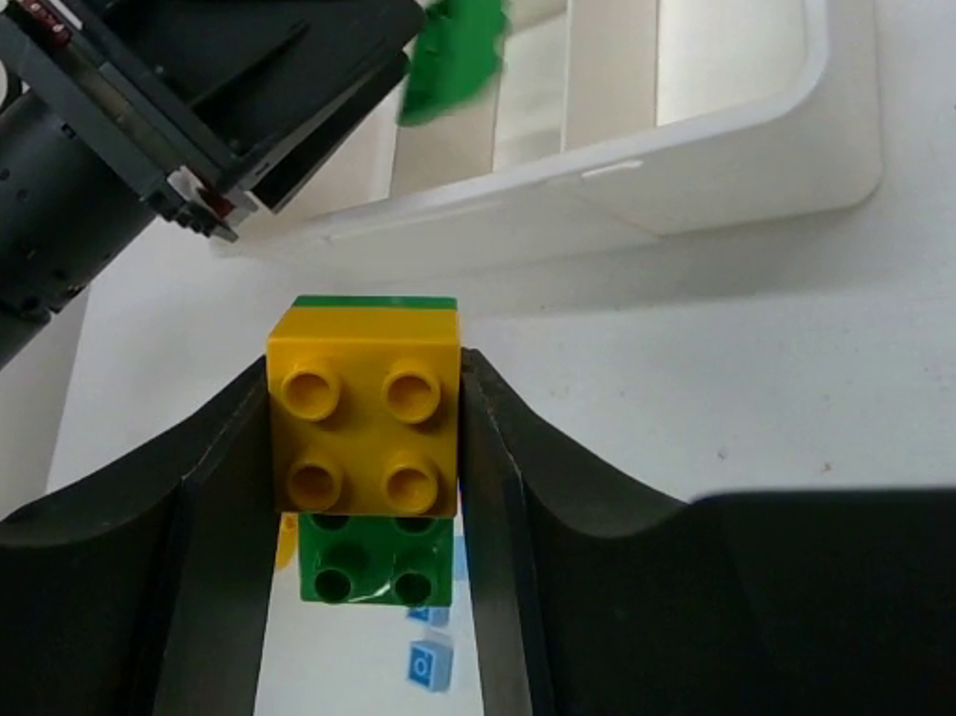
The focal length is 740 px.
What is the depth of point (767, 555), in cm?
3.2
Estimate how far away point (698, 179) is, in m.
0.215
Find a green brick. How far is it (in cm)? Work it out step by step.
Pixel: (392, 561)
Edges: (301, 558), (451, 563)
Apparent size = sqrt((451 - 301)^2 + (563 - 558)^2) = 150 px
Real size: about 3.0 cm
Depth = focal length * real size / apparent size = 740 * 3.0 / 150 = 14.8 cm
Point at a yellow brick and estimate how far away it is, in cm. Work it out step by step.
Pixel: (360, 377)
Edges: (360, 514), (364, 308)
Apparent size = sqrt((364 - 360)^2 + (514 - 308)^2) = 206 px
Real size: about 3.5 cm
Depth = focal length * real size / apparent size = 740 * 3.5 / 206 = 12.6 cm
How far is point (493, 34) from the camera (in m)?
0.252
